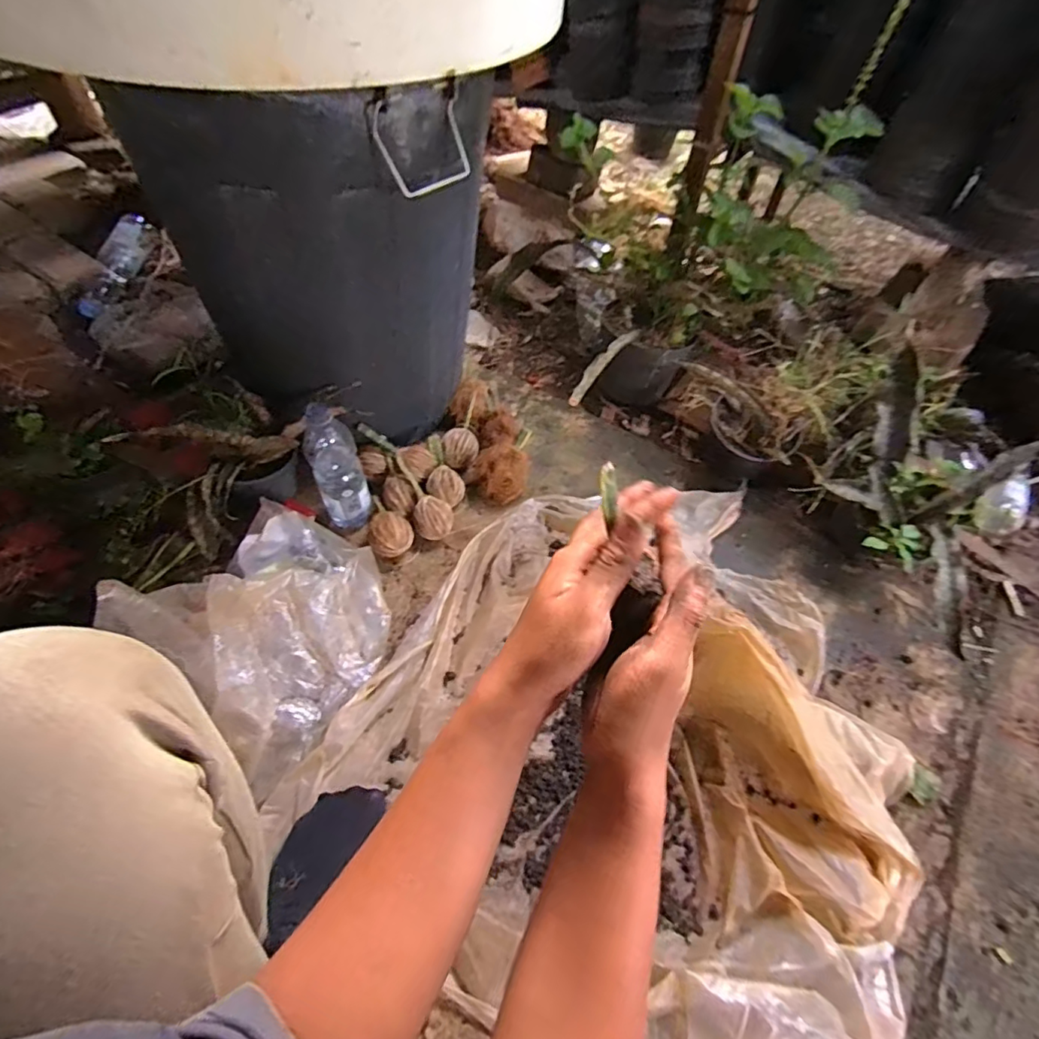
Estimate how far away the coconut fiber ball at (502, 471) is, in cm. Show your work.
Opposite edges: (502, 443), (502, 507)
Physical size ≈ 10.3 cm
Apparent size = 507 − 443 = 64 px
Focal length ≈ 550 px
Distance = focal length × physical size ÷ apparent size = 550 × 10.3 ÷ 64 = 88.5 cm
